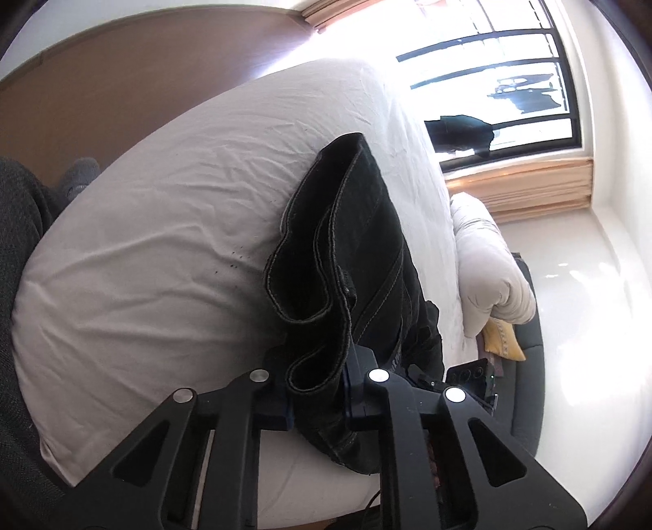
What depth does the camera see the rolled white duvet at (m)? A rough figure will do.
1.07

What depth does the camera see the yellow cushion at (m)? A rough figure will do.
1.40

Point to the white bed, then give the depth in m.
163,252, 0.09 m

